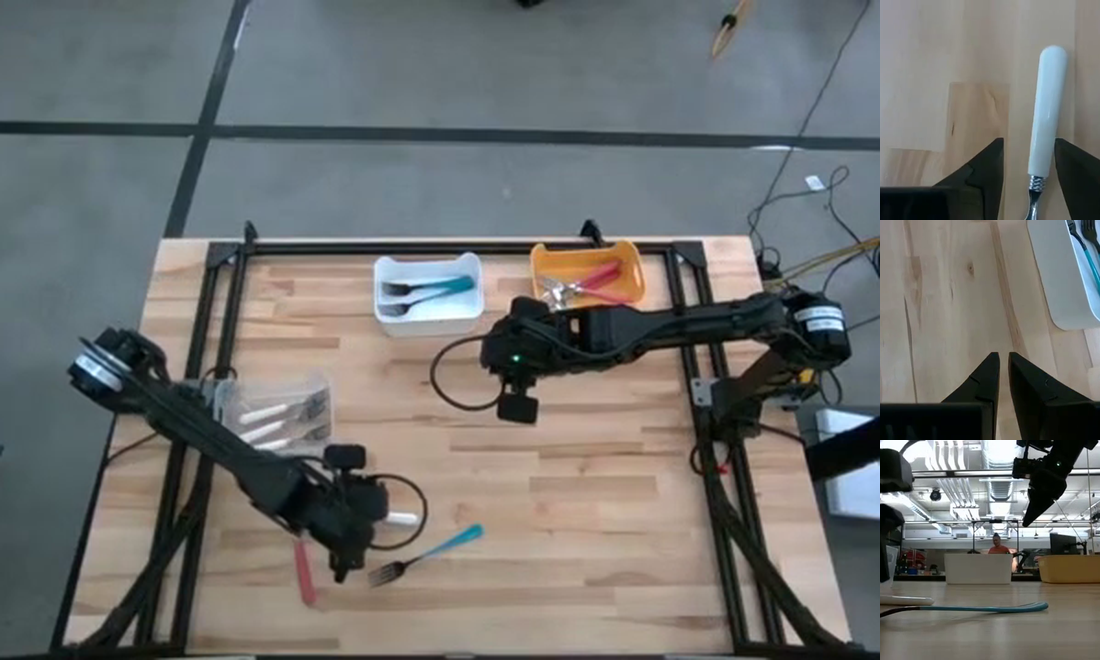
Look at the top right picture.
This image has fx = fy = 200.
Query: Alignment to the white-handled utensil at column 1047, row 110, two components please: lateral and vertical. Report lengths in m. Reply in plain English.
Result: 0.013 metres to the right and 0.012 metres up, then it's aligned.
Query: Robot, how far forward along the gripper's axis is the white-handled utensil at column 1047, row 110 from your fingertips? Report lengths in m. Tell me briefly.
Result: Something like 0.026 metres.
